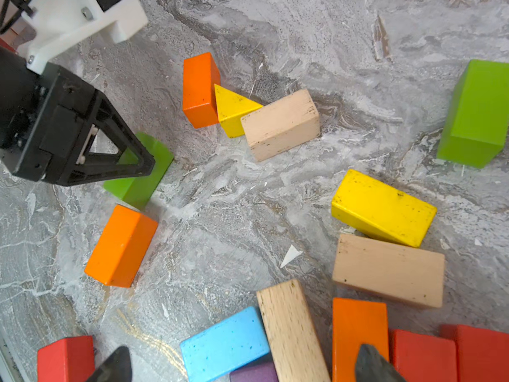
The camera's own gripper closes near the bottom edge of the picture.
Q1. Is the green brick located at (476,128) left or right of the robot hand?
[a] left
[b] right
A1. b

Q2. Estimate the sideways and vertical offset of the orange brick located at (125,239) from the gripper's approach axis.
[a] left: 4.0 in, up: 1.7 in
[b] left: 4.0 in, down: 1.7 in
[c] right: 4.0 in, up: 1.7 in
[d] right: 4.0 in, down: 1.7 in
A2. b

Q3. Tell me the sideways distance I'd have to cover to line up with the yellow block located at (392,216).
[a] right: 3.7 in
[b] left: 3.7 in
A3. a

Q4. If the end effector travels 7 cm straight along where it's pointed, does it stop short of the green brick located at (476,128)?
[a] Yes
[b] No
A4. a

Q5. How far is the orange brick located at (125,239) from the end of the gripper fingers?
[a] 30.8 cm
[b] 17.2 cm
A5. b

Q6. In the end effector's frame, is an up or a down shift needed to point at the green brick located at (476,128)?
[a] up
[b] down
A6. a

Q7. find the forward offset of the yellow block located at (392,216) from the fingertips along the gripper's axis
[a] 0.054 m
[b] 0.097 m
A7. b

